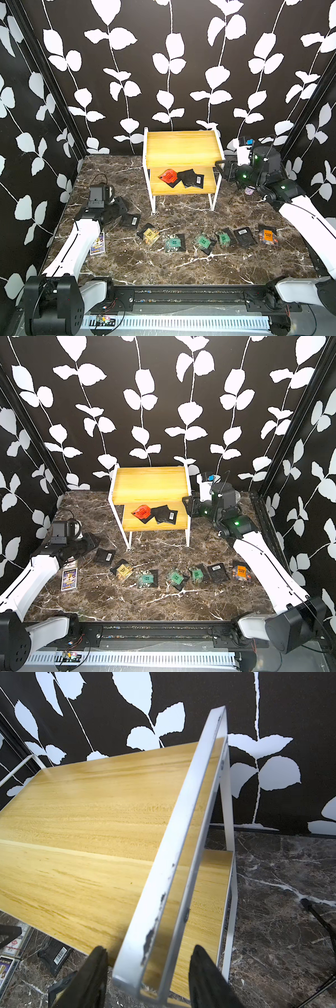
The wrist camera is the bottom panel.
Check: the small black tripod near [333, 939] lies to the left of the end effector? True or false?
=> false
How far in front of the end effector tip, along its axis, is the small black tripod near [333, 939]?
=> 14.2 centimetres along the approach axis.
